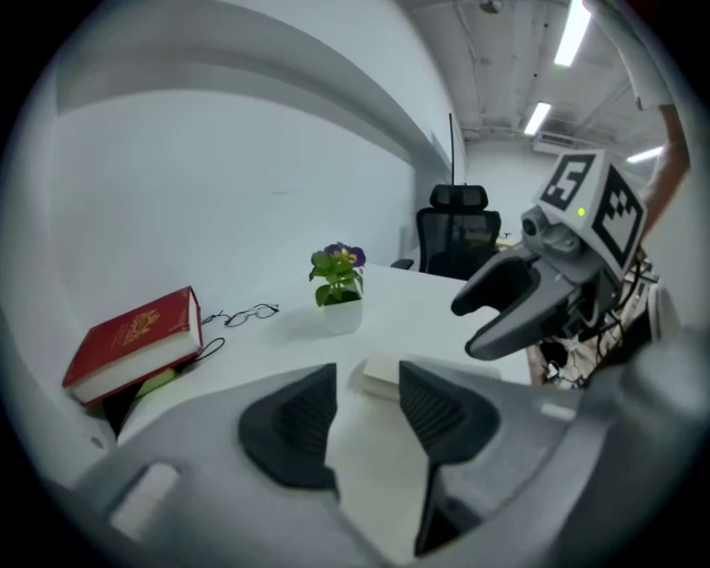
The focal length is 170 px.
estimated 3D distance, the case at (384, 375) to pixel (367, 379) - 20 millimeters
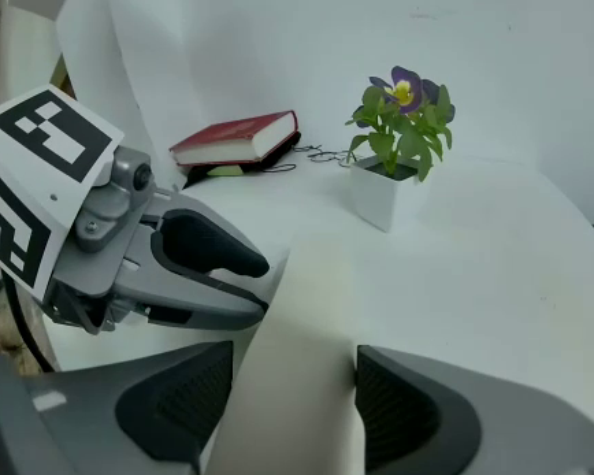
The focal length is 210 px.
estimated 3D distance, pixel (346, 164) to pixel (394, 118) - 241 millimeters
